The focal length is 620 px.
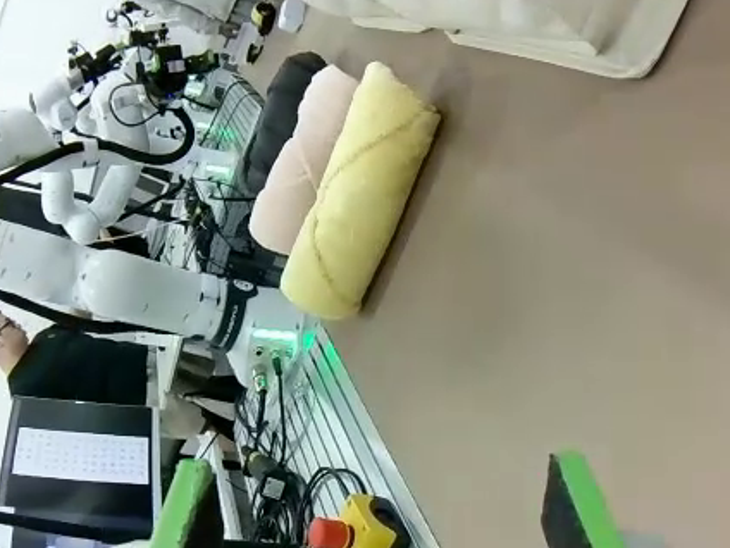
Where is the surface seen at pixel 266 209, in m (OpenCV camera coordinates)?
(-0.112, -0.074, 0.705)

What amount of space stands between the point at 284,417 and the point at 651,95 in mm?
884

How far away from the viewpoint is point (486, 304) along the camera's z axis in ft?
1.37

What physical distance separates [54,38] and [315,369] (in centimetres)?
433.0

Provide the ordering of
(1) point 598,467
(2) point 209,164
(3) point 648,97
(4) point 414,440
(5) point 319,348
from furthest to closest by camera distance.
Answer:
(2) point 209,164 > (5) point 319,348 > (4) point 414,440 > (3) point 648,97 > (1) point 598,467

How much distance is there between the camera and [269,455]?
108.5 cm

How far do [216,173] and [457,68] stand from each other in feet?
5.61

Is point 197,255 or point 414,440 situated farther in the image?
point 197,255

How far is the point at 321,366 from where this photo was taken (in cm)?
99.6

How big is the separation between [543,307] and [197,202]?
7.070 ft

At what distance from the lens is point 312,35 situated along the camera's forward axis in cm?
106.7

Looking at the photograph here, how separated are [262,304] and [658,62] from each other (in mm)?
857

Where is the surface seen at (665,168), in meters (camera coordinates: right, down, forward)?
(0.158, -0.058, 0.304)

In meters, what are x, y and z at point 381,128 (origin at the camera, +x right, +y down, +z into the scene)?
(0.013, -0.121, 0.512)

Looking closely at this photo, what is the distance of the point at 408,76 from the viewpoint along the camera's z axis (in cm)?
63.6

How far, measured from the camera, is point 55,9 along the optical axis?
13.262 ft

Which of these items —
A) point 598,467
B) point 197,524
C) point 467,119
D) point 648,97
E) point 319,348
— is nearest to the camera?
point 197,524

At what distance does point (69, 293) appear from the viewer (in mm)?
933

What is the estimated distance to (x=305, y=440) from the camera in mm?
981

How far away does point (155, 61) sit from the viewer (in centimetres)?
108.3

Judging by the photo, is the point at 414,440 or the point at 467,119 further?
the point at 467,119

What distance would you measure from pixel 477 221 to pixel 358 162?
12.4 centimetres

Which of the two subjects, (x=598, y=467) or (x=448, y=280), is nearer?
(x=598, y=467)
